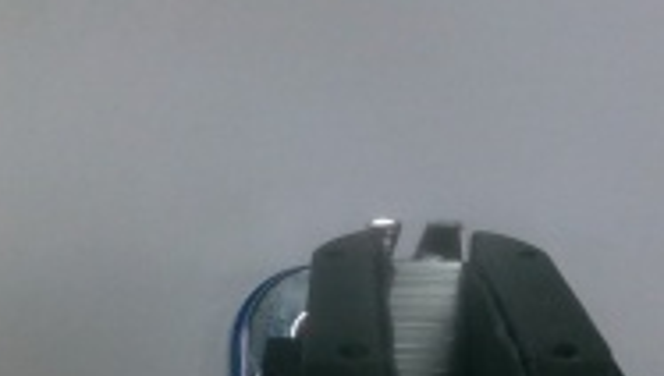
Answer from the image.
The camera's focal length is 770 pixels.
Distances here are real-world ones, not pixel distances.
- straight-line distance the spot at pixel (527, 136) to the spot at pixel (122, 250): 90 mm
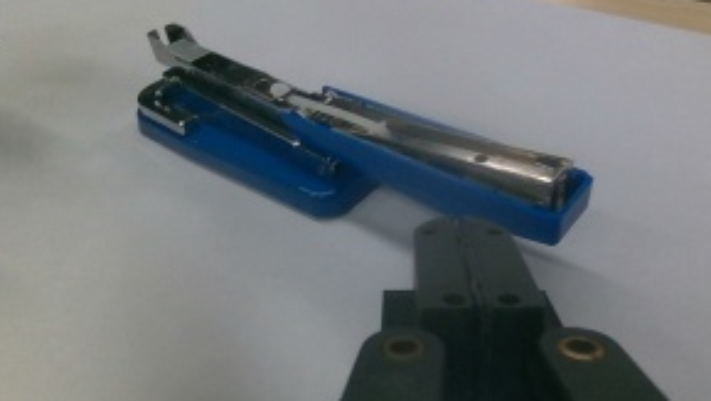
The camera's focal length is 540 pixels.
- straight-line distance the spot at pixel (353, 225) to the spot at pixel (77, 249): 105 mm
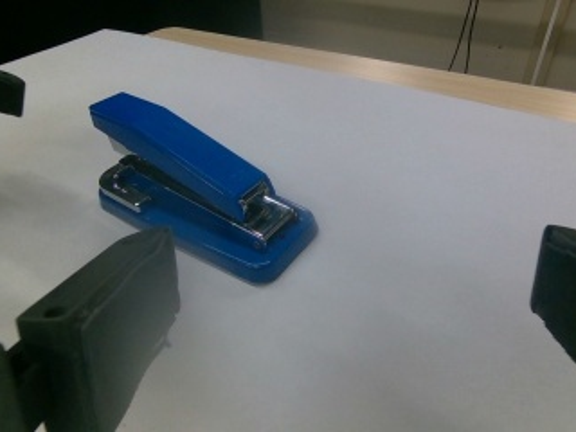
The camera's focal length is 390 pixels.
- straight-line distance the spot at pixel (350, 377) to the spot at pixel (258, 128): 203 mm
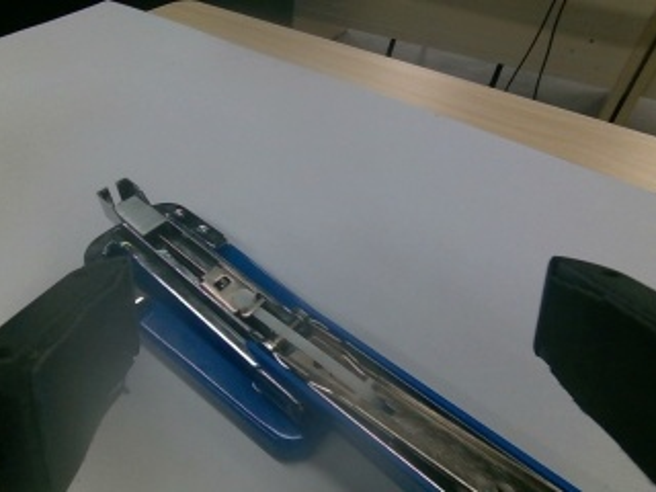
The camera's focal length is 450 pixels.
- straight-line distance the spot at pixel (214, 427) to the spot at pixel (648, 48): 1373 mm
